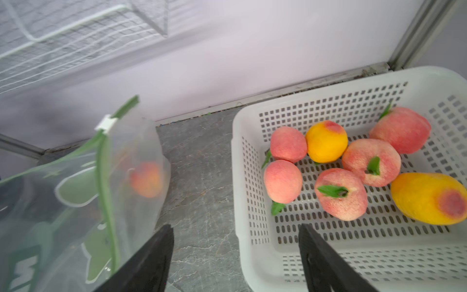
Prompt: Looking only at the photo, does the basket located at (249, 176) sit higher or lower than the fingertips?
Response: In the photo, the basket located at (249, 176) appears higher than the fingertips.

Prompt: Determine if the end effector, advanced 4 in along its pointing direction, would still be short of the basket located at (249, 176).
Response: Yes.

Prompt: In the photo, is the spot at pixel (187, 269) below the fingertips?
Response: Yes.

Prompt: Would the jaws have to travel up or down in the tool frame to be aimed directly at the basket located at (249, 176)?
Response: In the tool frame, pointing straight at the basket located at (249, 176) requires the gripper to move down.

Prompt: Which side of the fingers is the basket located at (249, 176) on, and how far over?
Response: 0.9 in to the right to line up with the basket located at (249, 176).

